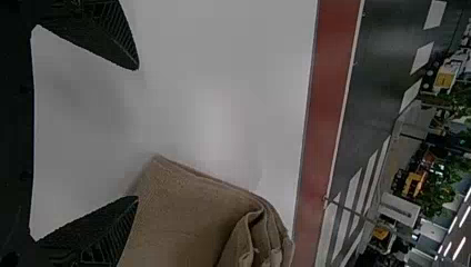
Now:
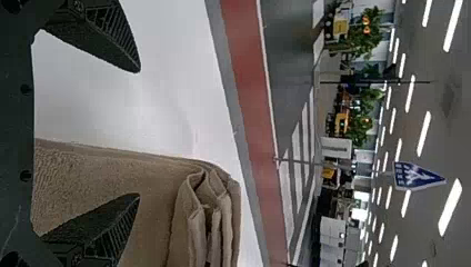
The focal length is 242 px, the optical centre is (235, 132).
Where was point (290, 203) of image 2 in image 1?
[327, 247]
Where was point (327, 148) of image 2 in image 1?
[386, 206]
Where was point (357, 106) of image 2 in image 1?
[439, 171]
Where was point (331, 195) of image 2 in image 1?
[376, 258]
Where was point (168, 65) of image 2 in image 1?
[265, 108]
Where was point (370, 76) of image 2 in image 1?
[466, 143]
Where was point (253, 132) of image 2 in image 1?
[311, 164]
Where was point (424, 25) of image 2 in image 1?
out of view
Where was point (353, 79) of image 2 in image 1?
[443, 140]
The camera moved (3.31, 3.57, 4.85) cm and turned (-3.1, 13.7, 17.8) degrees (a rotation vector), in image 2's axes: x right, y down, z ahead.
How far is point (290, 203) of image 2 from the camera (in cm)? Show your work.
In image 1: (327, 247)
Lens distortion: small
With the camera's turn undone = (327, 247) rotated by (3.1, -13.7, -17.8) degrees = (290, 202)
Disparity in y = 202 - 203 = -1 px, too small to triangulate
Estimated depth: about 476.7 cm
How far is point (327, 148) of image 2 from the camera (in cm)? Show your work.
In image 1: (386, 206)
Lens distortion: small
With the camera's turn undone = (386, 206) rotated by (3.1, -13.7, -17.8) degrees = (326, 149)
Disparity in x = 326 - 327 = -1 px, too small to triangulate
Estimated depth: about 744.3 cm
